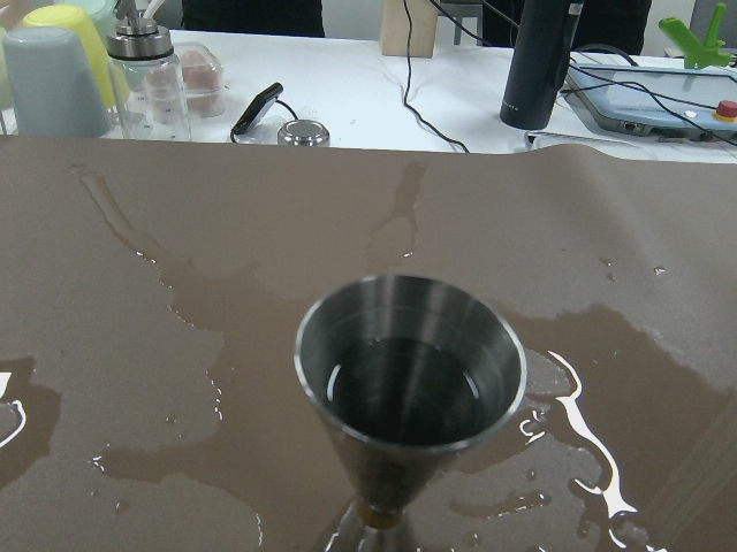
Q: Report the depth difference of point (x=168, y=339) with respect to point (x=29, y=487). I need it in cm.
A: 6.2 cm.
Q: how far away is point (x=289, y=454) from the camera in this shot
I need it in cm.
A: 21.9 cm.
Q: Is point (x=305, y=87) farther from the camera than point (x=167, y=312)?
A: Yes.
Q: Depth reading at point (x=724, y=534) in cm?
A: 20.4 cm.
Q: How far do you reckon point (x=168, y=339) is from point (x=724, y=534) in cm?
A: 25.2 cm.
